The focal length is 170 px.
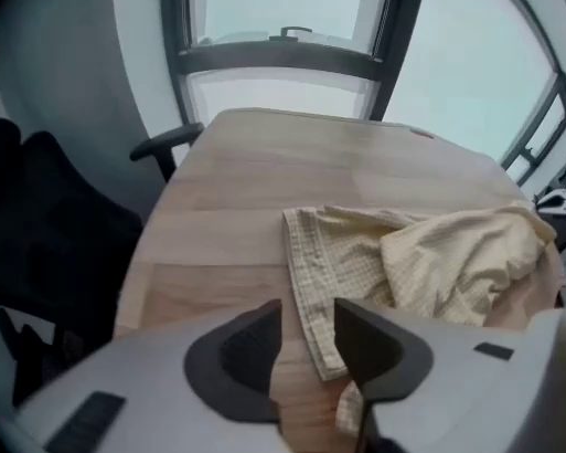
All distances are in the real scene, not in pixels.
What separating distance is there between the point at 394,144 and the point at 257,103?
0.652 m

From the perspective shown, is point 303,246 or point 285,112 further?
point 285,112

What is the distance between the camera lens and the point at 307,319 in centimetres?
14.9

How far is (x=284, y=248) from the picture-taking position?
0.192 m

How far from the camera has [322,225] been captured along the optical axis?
0.674ft

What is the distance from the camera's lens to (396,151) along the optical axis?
32.9cm

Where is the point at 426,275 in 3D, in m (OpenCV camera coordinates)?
(0.171, 0.063, 0.154)

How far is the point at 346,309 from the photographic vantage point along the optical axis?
0.082 meters

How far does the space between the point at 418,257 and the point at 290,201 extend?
189 mm

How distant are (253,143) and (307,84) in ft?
1.846

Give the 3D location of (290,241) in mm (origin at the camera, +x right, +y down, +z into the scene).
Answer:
(9, 18, 197)

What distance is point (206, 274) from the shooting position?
6.87 inches

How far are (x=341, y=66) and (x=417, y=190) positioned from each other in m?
0.652

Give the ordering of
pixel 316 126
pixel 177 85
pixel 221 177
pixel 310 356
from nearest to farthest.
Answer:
pixel 310 356, pixel 221 177, pixel 316 126, pixel 177 85

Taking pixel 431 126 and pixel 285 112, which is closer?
pixel 285 112

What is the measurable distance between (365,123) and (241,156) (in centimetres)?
39.7

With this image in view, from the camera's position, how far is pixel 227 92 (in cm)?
63.6

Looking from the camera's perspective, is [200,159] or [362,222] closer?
[362,222]

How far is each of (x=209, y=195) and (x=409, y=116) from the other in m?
1.095

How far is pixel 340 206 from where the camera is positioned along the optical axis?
0.747 feet

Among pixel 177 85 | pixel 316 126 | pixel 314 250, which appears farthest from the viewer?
pixel 177 85

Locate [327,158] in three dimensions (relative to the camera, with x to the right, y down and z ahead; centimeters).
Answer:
(8.2, -13.0, 29.4)

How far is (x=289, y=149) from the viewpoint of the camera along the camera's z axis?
308 millimetres
